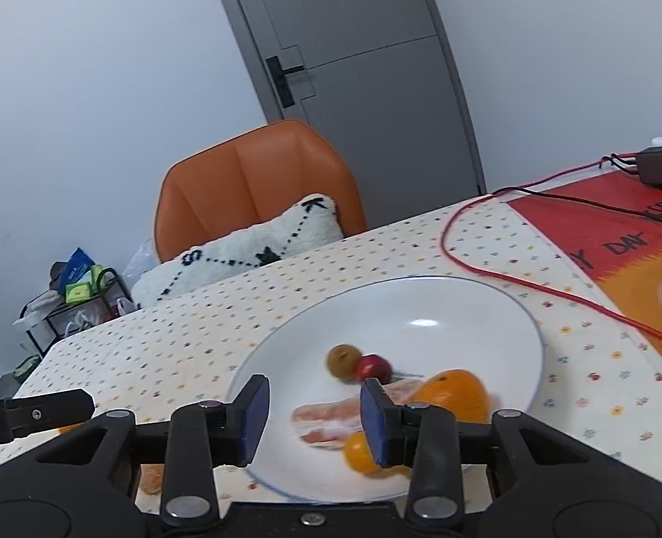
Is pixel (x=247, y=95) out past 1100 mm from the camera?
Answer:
yes
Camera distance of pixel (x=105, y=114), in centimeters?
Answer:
I'd say 169.5 cm.
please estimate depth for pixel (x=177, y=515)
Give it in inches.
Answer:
Close to 2.0 in.
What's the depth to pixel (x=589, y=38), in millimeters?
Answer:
758 mm.
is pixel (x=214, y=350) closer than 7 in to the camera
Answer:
no
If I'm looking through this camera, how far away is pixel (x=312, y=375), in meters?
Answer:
Its depth is about 0.315 m.
